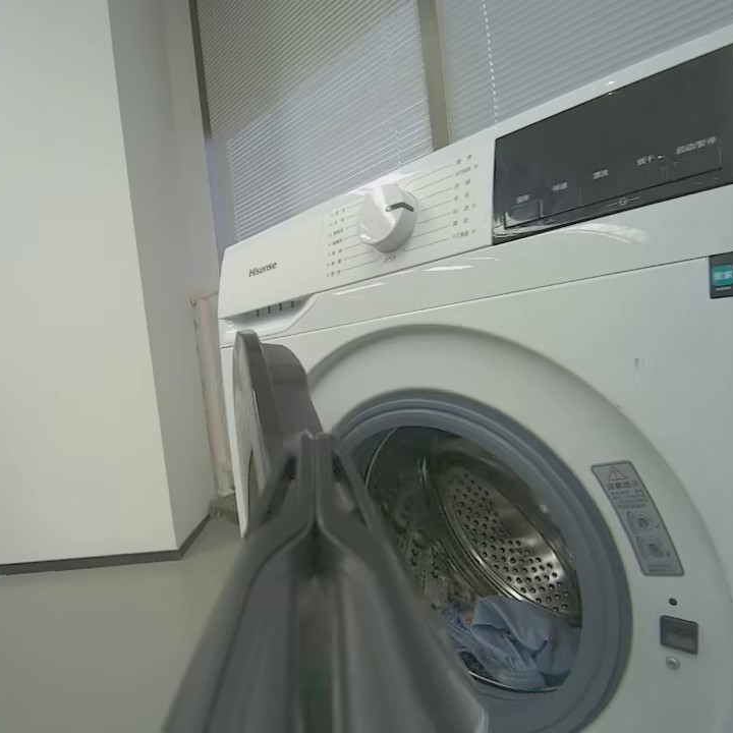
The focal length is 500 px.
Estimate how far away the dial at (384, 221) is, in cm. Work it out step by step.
Actual size ≈ 4.9 cm
Opposite edges: (373, 246), (399, 188)
Size in pixels = √((399 - 373)² + (246 - 188)²) = 64 px
Distance from the camera = focal length · actual size / size in pixels = 500 · 4.9 / 64 = 38.3 cm
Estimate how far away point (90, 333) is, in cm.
152.3
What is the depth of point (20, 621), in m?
1.326
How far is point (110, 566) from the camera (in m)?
1.605
